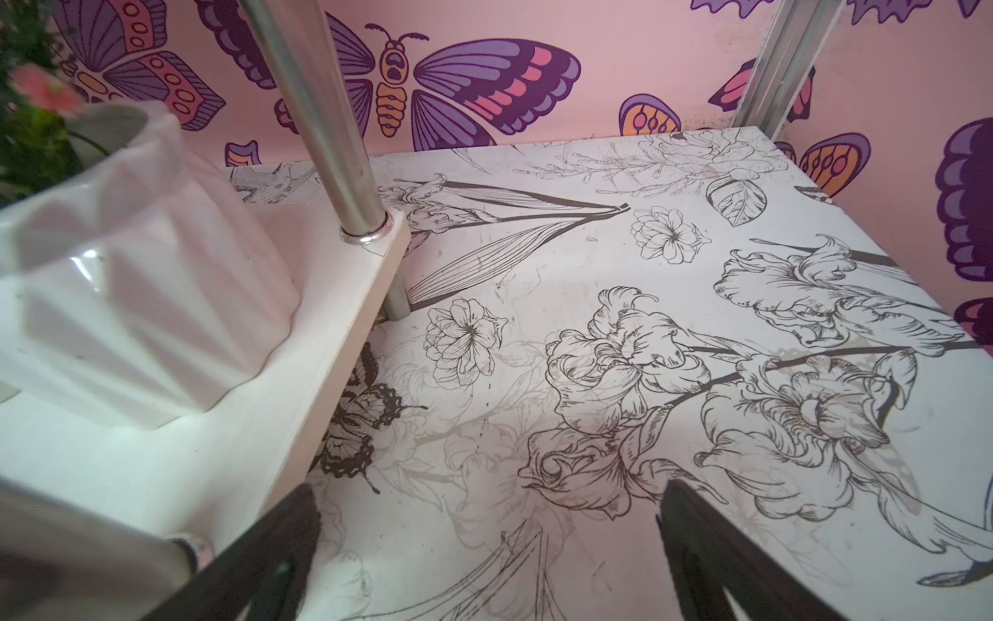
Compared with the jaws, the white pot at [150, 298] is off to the left.
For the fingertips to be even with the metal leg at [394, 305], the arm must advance 14.8 centimeters.
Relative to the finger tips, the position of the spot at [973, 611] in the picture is lower.
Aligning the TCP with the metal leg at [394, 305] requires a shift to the left.
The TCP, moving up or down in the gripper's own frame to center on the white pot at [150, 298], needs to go 4.2 centimeters up.
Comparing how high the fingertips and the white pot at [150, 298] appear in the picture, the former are lower.
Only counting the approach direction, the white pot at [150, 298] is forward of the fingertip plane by 3.2 centimeters.
